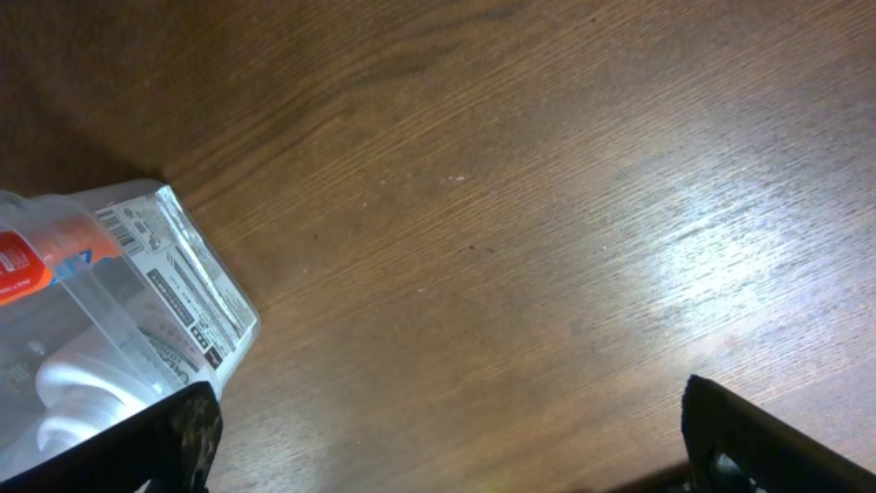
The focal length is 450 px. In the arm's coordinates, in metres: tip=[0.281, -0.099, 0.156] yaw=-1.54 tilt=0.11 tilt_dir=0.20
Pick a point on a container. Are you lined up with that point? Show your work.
Container: pixel (129, 317)
Where the gripper would land: (441, 214)
Offset right in the picture ≈ -0.126 m
Offset up in the picture ≈ -0.022 m
Picture right, in the arm's axes = (cos(yaw), sin(yaw)) = (cos(-1.54), sin(-1.54)) = (0.031, -1.000)
Picture up, in the arm's axes = (-sin(yaw), cos(yaw)) = (1.000, 0.031)
Move = offset right × picture right + offset up × picture up = -0.126 × (0.031, -1.000) + (-0.022) × (1.000, 0.031) = (-0.026, 0.125) m
Target = tip + move = (0.281, -0.099) + (-0.026, 0.125) = (0.255, 0.026) m
Distance to move = √((-0.026)² + 0.125²) = 0.128 m
Lined up (within 0.02 m)? 0.128 ≥ 0.02, so no
